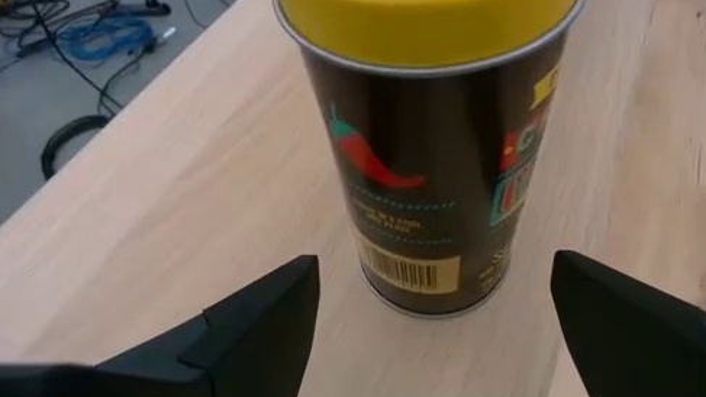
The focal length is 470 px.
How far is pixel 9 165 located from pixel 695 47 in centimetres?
177.2

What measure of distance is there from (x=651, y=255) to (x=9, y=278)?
1.126ft

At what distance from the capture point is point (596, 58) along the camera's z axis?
20.0 cm

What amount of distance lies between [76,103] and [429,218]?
72.81 inches

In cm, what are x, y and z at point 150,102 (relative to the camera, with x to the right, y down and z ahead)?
(-9.0, -4.3, 21.8)

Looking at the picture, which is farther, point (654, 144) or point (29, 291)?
point (654, 144)

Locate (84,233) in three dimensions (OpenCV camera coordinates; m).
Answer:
(-0.101, 0.013, 0.187)

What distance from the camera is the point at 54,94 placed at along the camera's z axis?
170.8cm

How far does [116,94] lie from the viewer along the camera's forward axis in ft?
5.46

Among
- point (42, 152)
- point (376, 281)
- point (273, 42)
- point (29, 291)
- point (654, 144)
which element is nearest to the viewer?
point (376, 281)

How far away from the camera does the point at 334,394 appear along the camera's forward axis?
139mm

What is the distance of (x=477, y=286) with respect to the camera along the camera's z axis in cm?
13.7

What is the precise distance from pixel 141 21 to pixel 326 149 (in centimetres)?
199.2

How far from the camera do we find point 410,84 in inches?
2.89

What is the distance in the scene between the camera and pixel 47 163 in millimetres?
1518

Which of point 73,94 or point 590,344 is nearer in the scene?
point 590,344

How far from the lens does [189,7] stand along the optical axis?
6.272 ft

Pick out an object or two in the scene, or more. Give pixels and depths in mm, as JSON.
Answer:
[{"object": "yellow-topped tin", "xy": [432, 102], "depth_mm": 76}]
